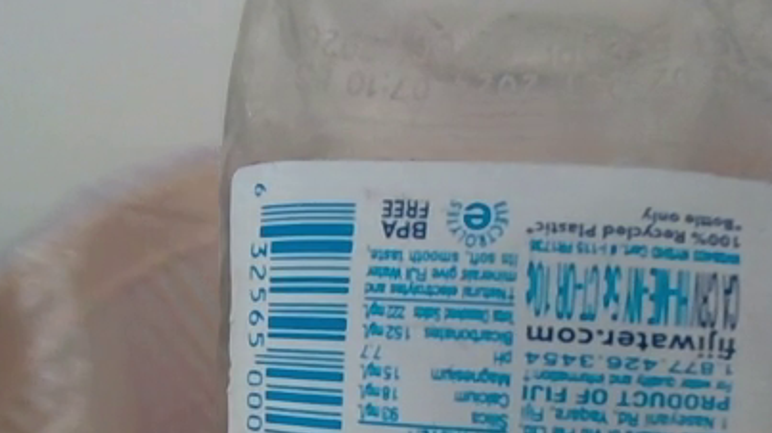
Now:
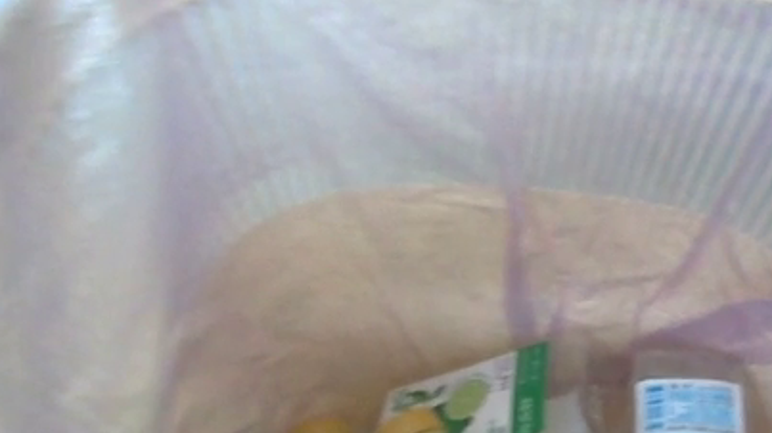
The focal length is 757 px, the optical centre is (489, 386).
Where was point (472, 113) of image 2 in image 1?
hidden
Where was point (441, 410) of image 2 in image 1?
out of view
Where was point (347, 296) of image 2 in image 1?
out of view
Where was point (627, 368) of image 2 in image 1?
out of view
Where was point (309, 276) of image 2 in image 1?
out of view
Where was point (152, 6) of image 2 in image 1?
[117, 279]
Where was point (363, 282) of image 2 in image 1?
out of view
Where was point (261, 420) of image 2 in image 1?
out of view
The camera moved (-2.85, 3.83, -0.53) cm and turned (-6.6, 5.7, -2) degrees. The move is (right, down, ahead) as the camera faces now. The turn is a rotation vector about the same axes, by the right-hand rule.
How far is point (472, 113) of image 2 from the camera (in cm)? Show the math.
Match in image 1: hidden, so can't triangulate
Estimated depth ~ 23.6 cm
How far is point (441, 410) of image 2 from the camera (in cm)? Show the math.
Match in image 1: out of view, so can't triangulate
Estimated depth ~ 35.5 cm
